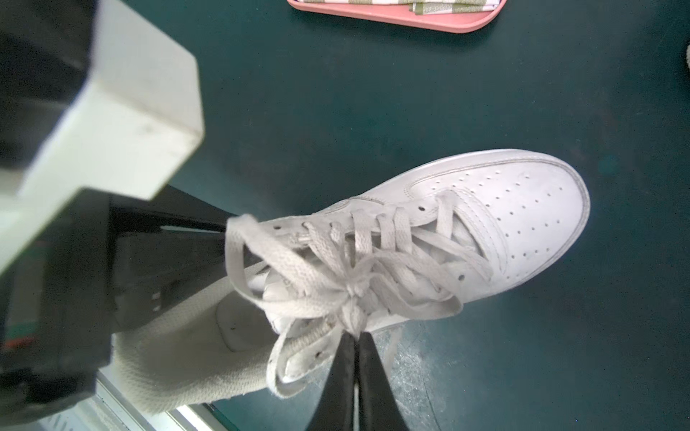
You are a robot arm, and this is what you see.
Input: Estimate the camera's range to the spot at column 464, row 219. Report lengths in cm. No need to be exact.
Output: 14 cm.
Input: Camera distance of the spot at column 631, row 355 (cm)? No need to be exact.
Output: 17 cm.
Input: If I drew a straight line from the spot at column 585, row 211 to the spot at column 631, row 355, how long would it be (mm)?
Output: 108 mm.
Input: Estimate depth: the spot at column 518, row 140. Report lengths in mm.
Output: 200 mm.
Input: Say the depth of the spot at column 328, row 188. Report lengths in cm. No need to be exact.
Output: 23 cm.
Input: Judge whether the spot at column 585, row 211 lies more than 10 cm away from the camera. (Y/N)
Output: Y.
